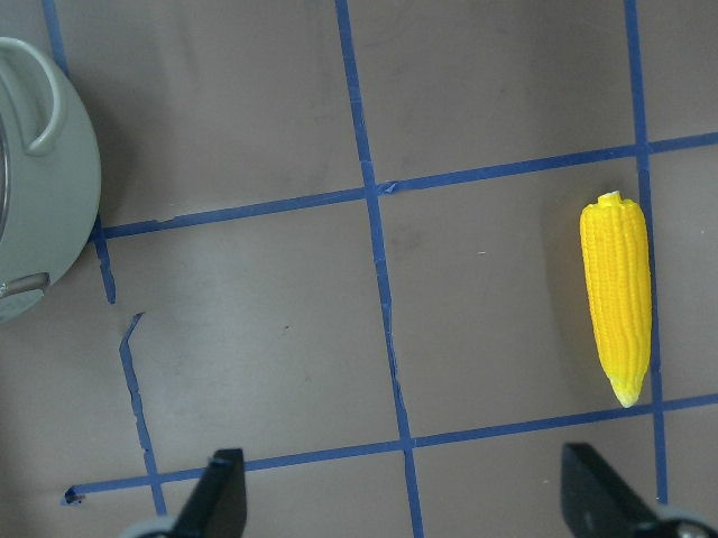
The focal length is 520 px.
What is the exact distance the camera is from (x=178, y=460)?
496 mm

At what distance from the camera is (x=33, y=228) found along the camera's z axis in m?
0.35

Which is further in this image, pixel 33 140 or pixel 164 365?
pixel 164 365

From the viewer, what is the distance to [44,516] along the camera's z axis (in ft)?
1.66

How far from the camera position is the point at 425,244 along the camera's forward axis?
0.46 meters

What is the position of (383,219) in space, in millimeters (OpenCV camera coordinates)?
(20, -46, 459)

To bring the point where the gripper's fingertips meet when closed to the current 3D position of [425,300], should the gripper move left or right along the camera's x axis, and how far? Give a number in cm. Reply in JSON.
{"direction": "right", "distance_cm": 4.7}

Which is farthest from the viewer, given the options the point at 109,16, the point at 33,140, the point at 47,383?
the point at 47,383

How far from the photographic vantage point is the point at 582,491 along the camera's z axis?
5.19 inches

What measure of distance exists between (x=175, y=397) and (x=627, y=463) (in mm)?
433

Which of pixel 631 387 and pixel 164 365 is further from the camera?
pixel 164 365

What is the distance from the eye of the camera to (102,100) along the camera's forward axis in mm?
444

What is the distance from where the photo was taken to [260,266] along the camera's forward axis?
1.530ft

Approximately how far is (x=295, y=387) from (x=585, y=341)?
26.9 cm

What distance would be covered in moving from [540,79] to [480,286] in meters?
0.18

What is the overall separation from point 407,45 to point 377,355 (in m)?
0.27

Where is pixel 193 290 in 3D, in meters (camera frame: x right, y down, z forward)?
(-0.151, 0.018, 0.470)

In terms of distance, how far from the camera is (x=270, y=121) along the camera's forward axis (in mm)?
446

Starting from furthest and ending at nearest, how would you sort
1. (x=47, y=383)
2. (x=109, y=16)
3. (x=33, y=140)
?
(x=47, y=383) > (x=109, y=16) > (x=33, y=140)

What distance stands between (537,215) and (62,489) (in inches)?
20.35

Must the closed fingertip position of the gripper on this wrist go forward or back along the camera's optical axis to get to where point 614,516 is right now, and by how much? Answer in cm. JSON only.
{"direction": "back", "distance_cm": 4.6}

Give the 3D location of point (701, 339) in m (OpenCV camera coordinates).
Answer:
(0.313, 0.063, 0.476)

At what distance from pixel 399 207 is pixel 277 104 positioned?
0.14m

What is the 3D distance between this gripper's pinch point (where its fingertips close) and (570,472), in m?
0.05

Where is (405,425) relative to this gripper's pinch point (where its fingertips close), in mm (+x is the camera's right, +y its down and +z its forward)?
(30, 88, 329)

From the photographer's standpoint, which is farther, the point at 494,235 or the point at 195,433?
the point at 195,433

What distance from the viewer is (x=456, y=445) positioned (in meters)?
0.49
